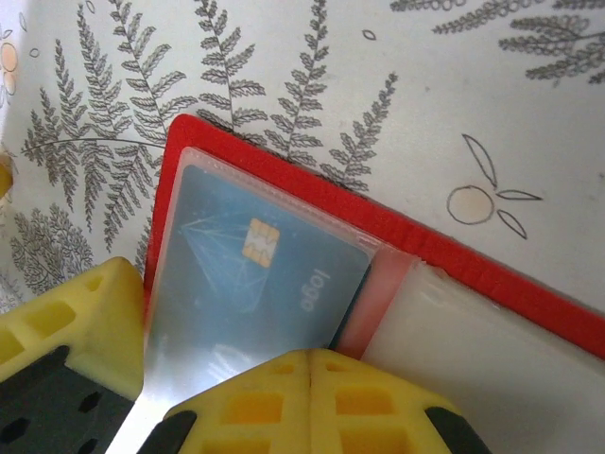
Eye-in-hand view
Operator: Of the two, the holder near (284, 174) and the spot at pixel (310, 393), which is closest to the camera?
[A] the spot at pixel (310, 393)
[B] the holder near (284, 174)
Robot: A
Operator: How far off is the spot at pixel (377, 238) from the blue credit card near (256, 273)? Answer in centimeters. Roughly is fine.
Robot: 3 cm
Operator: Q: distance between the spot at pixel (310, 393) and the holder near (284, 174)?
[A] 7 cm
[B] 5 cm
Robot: B
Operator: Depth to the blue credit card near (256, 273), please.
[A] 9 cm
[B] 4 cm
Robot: A
